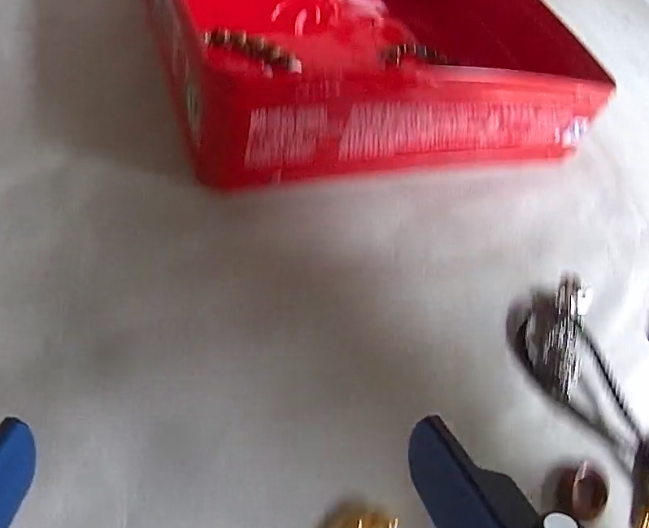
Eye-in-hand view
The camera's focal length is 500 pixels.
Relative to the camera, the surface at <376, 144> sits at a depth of 22.6 cm.
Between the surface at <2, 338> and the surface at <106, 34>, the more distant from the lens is the surface at <106, 34>.
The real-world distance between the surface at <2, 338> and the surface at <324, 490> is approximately 13.4 cm.
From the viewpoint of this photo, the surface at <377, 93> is 19.7 cm away.
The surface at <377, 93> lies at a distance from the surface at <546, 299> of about 13.2 cm.
